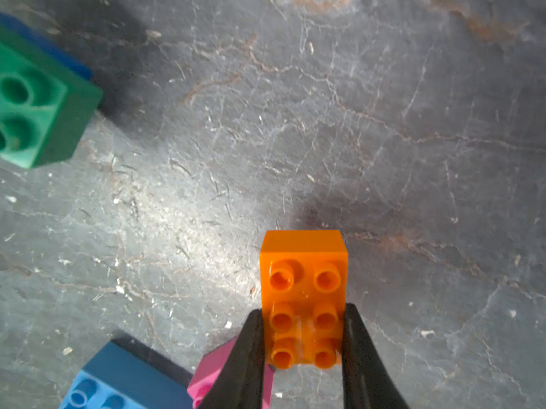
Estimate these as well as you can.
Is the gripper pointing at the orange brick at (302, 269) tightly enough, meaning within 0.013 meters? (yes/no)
no
